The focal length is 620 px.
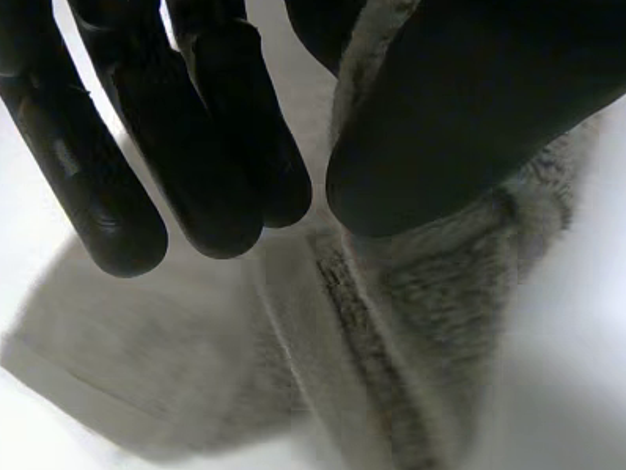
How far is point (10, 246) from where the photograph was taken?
462 mm

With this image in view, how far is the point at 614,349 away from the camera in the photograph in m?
0.244

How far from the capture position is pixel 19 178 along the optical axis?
0.509m

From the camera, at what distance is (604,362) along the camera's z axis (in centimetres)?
24.4

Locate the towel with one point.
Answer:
(417, 308)

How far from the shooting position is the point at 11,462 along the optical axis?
1.150 ft

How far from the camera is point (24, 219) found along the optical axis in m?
0.473
